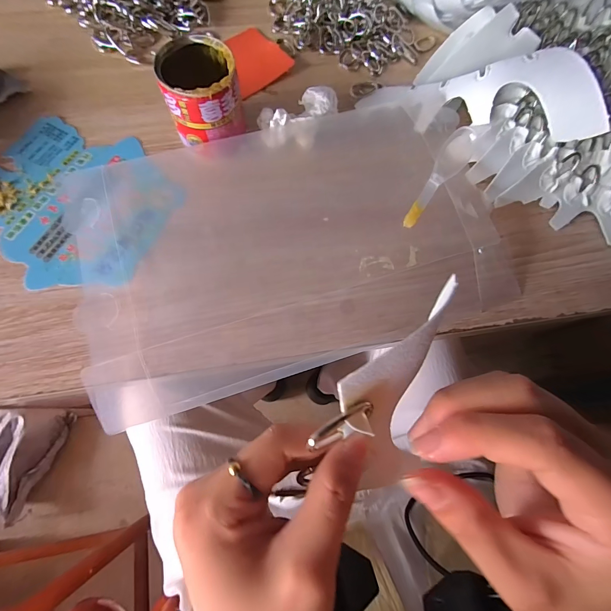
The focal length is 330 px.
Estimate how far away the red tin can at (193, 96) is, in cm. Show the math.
Edge pixels: (187, 35), (212, 141)
Actual span parallel to the image plane ~ 9.5 cm
Apparent span = sqrt((212 - 187)**2 + (141 - 35)**2) = 109 px
Depth = focal length * actual span / apparent span = 330 * 9.5 / 109 = 28.8 cm
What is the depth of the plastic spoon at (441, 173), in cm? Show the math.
Edge pixels: (466, 127), (412, 227)
Actual span parallel to the image plane ~ 9.4 cm
Apparent span = sqrt((466 - 412)**2 + (227 - 127)**2) = 114 px
Depth = focal length * actual span / apparent span = 330 * 9.4 / 114 = 27.2 cm
